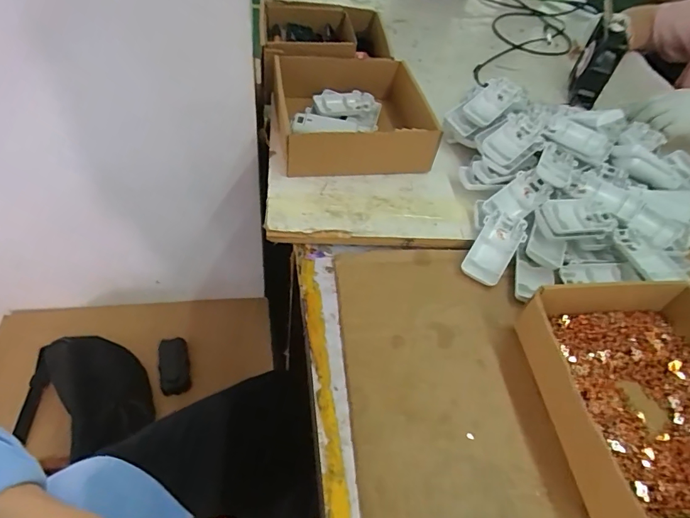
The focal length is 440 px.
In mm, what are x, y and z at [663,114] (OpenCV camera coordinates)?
(492, -223, 684)

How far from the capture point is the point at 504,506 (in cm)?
37.8

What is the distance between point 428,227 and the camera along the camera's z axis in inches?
22.02

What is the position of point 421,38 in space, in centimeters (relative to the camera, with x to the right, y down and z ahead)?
(15.0, -43.4, 87.3)

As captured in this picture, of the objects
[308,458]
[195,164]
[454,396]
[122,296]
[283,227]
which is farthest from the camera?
[122,296]

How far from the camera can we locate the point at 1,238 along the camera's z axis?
2.349 ft

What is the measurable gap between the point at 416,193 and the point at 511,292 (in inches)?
7.07

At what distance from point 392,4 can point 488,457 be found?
0.883m

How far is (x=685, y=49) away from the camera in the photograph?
0.944 meters

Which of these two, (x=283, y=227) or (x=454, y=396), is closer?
(x=454, y=396)

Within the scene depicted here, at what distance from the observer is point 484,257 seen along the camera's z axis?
0.532 meters

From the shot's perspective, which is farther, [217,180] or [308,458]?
[217,180]

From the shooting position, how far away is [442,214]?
57.4 cm

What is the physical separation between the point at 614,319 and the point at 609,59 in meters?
0.481

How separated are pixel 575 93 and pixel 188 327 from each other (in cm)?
85.2

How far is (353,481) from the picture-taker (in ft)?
1.255

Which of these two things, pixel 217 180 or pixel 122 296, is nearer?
pixel 217 180

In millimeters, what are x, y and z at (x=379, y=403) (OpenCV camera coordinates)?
(33, 139, 424)

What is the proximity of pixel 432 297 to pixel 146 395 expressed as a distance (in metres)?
0.558

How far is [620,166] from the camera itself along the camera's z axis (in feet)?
1.976

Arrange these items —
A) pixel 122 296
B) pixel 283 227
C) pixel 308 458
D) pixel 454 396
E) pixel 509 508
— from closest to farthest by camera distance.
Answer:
pixel 509 508 → pixel 454 396 → pixel 283 227 → pixel 308 458 → pixel 122 296

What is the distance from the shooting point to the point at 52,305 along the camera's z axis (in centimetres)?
84.1

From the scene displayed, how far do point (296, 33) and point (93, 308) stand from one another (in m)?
0.652
